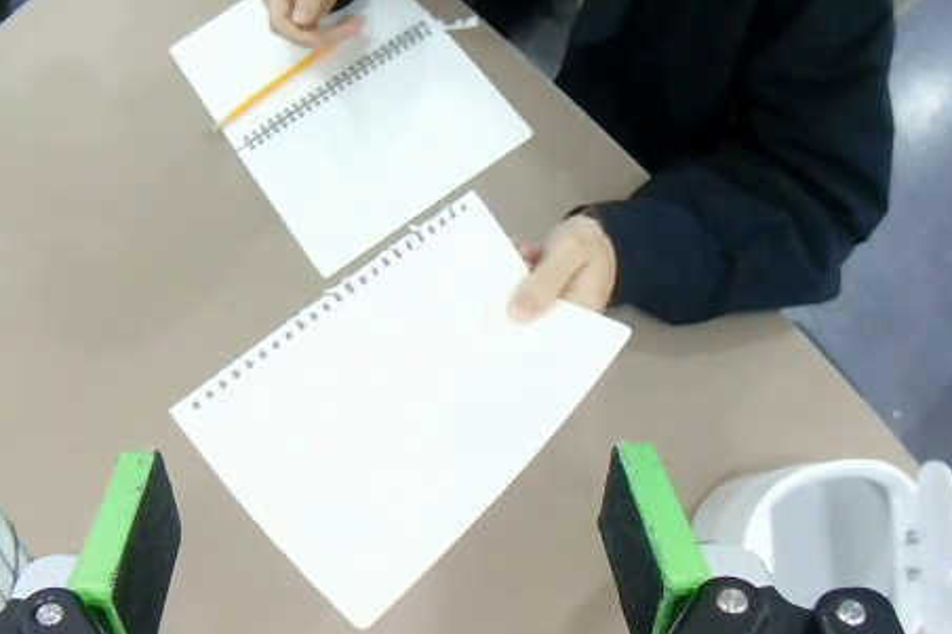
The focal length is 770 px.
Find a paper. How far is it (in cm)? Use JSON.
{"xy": [394, 407], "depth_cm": 57.7}
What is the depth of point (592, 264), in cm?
54.7
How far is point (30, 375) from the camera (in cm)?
61.6
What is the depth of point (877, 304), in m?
1.422
